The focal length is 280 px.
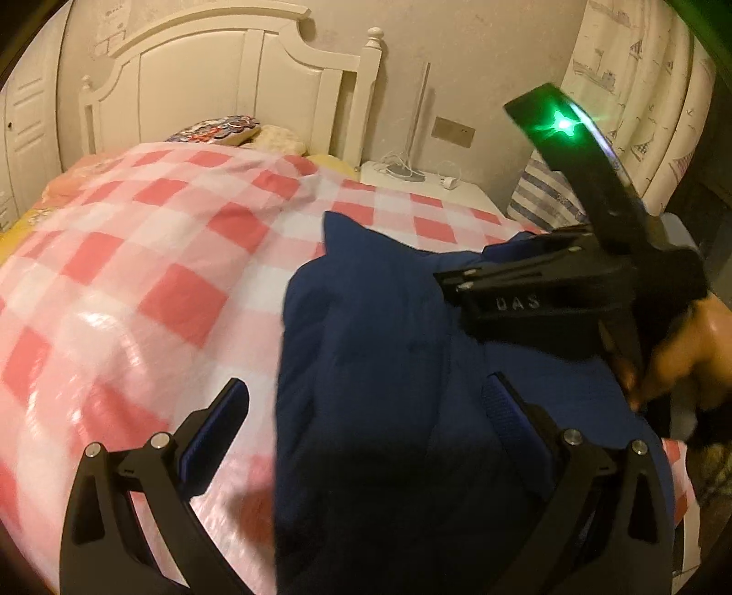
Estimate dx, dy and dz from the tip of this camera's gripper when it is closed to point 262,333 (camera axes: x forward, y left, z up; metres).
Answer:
(0.068, 0.075, 0.011)

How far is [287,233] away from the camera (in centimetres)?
29.4

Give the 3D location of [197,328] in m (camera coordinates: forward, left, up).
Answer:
(0.180, 0.121, -0.020)

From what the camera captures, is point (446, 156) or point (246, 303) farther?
point (446, 156)

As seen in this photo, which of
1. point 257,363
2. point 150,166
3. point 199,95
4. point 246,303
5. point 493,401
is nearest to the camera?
point 493,401

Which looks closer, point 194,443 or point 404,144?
point 194,443

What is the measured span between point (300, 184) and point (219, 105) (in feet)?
3.051

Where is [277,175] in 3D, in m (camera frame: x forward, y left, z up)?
(0.355, 0.121, 0.175)

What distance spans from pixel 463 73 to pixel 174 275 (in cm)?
117.3

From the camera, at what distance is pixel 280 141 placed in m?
0.829

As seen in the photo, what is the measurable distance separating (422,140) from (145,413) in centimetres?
119.2

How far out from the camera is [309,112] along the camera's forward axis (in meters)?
0.894

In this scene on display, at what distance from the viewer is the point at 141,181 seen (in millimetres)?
237

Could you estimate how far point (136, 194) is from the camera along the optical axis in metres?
0.217

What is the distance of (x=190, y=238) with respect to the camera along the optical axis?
0.216 metres

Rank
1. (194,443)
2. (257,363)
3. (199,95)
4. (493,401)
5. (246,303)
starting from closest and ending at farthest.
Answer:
(194,443) < (493,401) < (257,363) < (246,303) < (199,95)

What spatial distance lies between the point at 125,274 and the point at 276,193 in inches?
8.72

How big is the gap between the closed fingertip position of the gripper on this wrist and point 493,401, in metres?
0.061

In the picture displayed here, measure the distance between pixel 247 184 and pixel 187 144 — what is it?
18.4 cm

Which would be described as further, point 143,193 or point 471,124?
point 471,124

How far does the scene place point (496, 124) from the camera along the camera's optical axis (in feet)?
2.983

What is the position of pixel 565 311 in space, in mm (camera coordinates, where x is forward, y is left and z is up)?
(99, -86, -4)

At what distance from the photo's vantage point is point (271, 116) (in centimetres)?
89.9

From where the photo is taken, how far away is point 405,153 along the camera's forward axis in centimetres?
103.1

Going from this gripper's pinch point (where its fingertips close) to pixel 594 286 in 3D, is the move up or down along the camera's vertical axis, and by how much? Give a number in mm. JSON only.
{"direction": "up", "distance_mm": 41}

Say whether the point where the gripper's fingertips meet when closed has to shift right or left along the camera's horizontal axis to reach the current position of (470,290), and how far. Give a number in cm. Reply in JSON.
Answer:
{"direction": "right", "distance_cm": 5.2}

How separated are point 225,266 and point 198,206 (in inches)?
3.24
